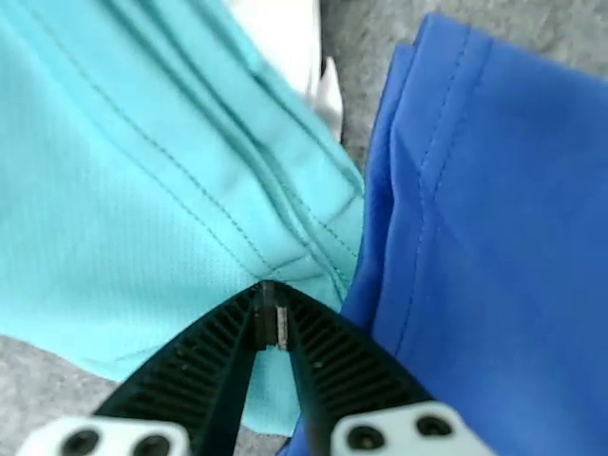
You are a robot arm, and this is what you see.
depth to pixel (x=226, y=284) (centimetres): 11.8
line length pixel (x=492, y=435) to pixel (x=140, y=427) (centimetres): 10.7
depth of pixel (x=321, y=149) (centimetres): 11.0
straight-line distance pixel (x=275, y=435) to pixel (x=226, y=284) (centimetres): 5.5
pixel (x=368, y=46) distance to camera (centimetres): 11.0
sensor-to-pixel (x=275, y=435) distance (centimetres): 13.6
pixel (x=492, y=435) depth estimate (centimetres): 13.1
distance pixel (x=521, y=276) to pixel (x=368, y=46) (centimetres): 7.4
